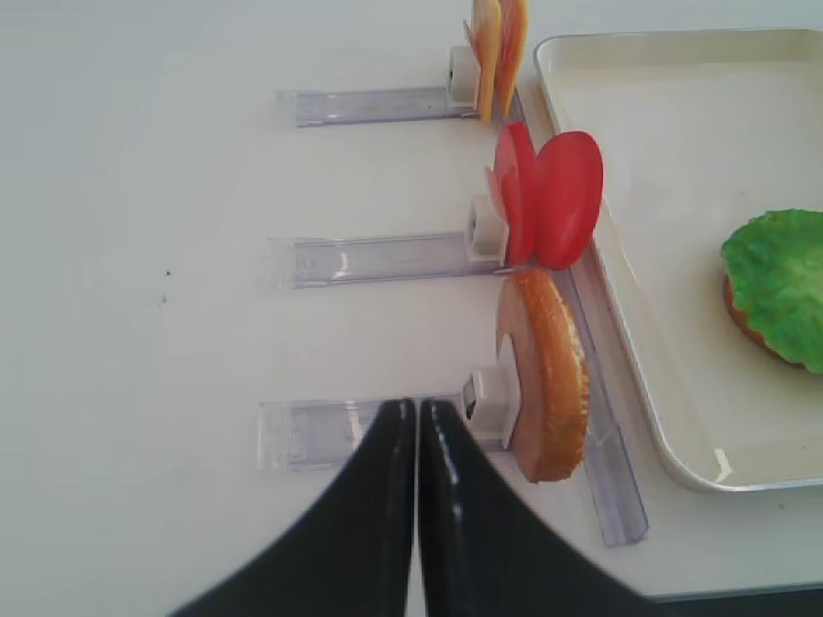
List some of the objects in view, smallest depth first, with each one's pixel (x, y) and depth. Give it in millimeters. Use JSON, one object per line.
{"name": "brown burger patty", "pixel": [548, 436], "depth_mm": 251}
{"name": "red tomato slice", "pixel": [515, 153], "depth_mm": 341}
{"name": "red tomato slice", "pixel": [570, 166], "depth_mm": 341}
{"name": "brown burger patty", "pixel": [740, 318], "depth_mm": 358}
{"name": "green lettuce", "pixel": [774, 262], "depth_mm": 373}
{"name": "white tray", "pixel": [700, 135], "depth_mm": 466}

